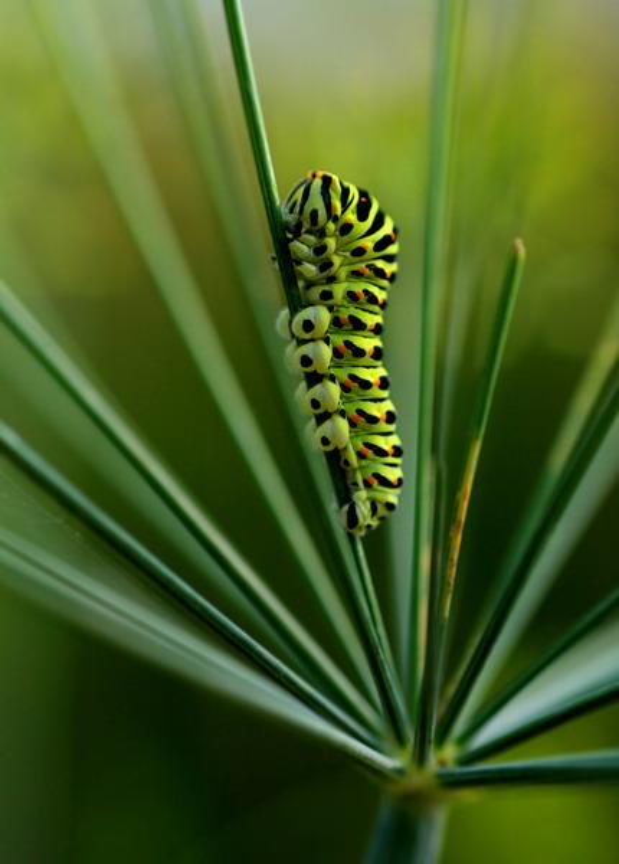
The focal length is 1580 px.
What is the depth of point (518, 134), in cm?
18.9
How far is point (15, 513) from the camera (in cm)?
16.6
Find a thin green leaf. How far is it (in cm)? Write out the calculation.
Pixel: (461, 500)
Edge pixels: (426, 746), (517, 241)
Size in the image = √((517 − 426)² + (746 − 241)²) = 513 px
Physical size ≈ 4.8 cm
Distance from the camera = focal length × physical size / size in the image = 1580 × 4.8 / 513 = 14.8 cm
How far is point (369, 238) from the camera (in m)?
0.194
